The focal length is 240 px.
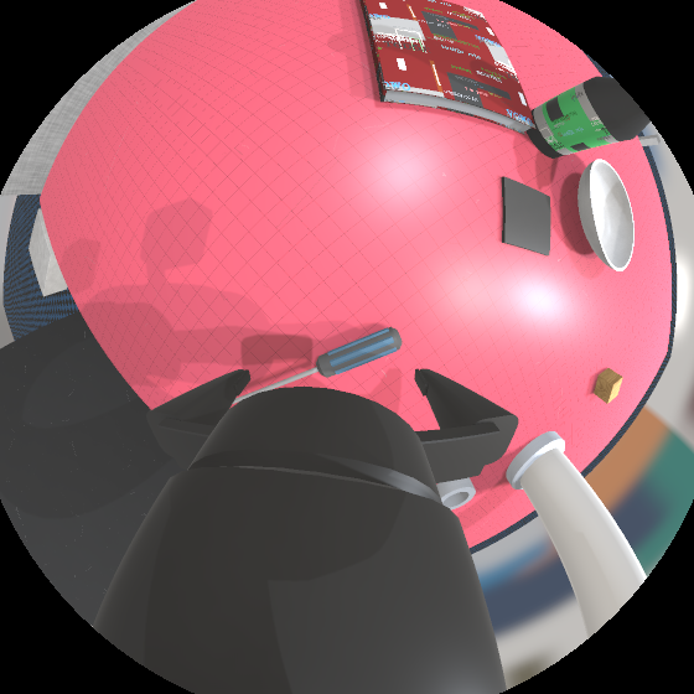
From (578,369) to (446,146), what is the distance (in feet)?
0.83

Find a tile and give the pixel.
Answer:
(526, 217)

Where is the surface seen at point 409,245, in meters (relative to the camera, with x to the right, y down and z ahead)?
(0.038, -0.062, 0.132)

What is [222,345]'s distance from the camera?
15.4 centimetres

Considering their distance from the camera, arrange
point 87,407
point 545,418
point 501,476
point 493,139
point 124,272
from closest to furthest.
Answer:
1. point 493,139
2. point 124,272
3. point 545,418
4. point 501,476
5. point 87,407

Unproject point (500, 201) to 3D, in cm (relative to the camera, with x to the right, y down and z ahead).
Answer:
(10.7, -10.2, 11.8)

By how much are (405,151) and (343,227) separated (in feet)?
0.22

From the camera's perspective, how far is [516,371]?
0.546ft

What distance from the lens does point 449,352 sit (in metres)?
0.16

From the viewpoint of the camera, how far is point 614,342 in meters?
0.16

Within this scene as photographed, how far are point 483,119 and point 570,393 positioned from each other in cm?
28.5

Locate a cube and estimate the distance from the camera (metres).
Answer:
(606,386), 0.160 metres

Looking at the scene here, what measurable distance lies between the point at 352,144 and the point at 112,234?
0.21m

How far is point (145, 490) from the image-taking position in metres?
0.30

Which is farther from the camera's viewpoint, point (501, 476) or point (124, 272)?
point (501, 476)

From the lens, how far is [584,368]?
0.17 meters

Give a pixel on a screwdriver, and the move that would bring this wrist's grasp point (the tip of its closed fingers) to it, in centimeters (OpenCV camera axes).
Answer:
(346, 357), offset (0.9, -0.9, 1.2)

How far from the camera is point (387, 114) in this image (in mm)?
98

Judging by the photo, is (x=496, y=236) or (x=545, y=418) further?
(x=545, y=418)

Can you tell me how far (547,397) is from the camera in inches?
7.08
